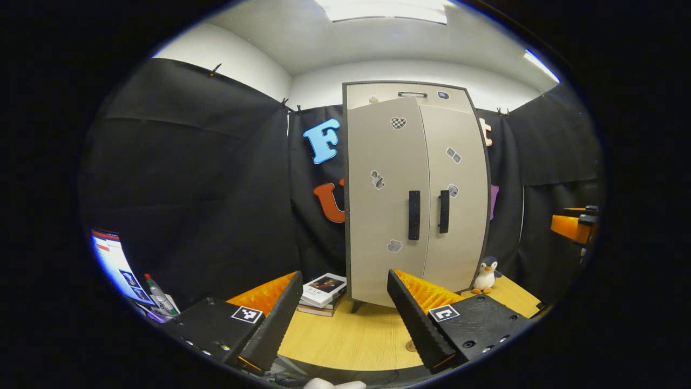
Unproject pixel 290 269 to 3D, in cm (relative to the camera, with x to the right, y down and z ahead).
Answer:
(-40.8, 56.5, 107.9)

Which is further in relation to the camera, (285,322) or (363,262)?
(363,262)

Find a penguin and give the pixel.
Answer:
(487, 272)

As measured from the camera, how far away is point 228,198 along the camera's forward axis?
0.69 m

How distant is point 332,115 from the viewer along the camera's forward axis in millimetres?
1071

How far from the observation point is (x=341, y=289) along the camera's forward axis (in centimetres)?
72.4

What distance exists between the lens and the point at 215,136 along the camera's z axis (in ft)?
1.91

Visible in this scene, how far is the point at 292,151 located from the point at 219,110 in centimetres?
61.9

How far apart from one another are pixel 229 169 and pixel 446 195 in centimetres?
89.2

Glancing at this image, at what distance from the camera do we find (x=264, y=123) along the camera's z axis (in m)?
0.87

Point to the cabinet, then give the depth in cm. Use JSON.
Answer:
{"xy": [354, 162], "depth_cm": 52.5}

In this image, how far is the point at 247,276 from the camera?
74.2cm

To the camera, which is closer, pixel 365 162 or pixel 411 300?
pixel 411 300

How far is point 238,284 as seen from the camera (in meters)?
0.67

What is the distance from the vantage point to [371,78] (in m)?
1.31

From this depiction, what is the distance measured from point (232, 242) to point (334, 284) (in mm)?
559

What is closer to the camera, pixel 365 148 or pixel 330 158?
pixel 365 148

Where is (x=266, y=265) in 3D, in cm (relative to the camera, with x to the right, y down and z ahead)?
(-49.0, 45.4, 88.9)

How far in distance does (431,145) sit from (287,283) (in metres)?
0.47
